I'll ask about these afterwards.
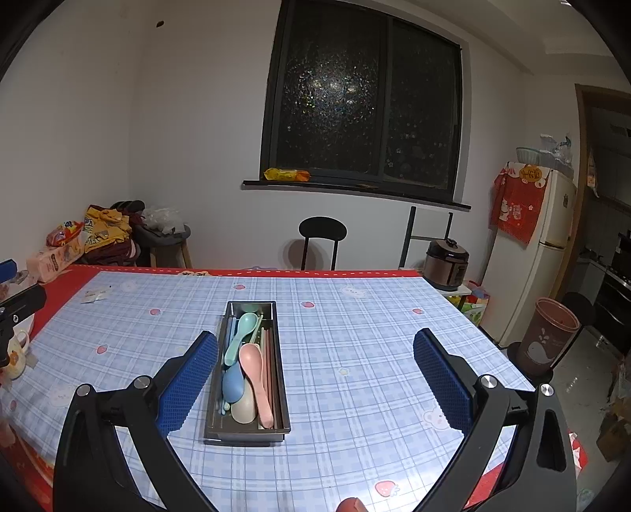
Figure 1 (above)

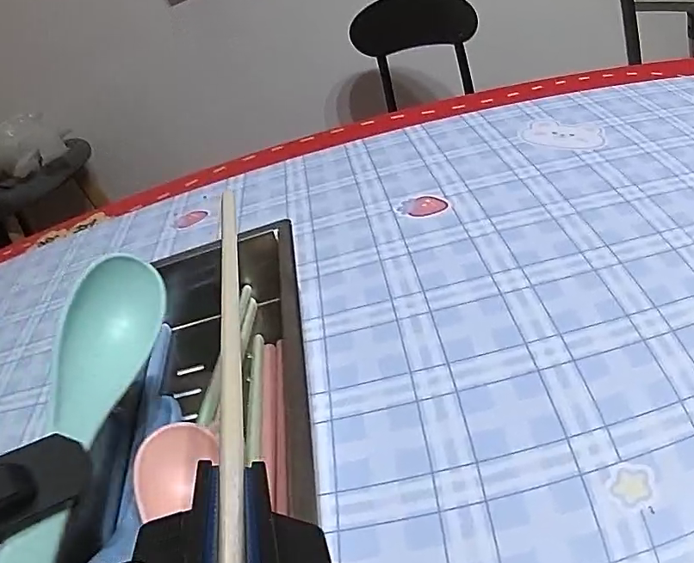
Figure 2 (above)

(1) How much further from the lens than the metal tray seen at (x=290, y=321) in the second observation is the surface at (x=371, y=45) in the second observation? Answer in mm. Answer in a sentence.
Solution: Behind the metal tray seen at (x=290, y=321) in the second observation, at a greater camera distance, sits the surface at (x=371, y=45) in the second observation, by 758 mm.
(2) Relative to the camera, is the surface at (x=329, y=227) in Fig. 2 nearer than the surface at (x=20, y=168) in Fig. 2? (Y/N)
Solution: Y
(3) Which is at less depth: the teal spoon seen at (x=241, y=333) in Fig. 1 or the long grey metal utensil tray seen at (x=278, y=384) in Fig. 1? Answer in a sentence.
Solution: For the teal spoon seen at (x=241, y=333) in Fig. 1 versus the long grey metal utensil tray seen at (x=278, y=384) in Fig. 1, closer to the camera is the long grey metal utensil tray.
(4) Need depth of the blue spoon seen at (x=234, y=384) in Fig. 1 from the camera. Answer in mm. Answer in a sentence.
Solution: Judging by eye, the blue spoon seen at (x=234, y=384) in Fig. 1 is 284 mm from the camera.
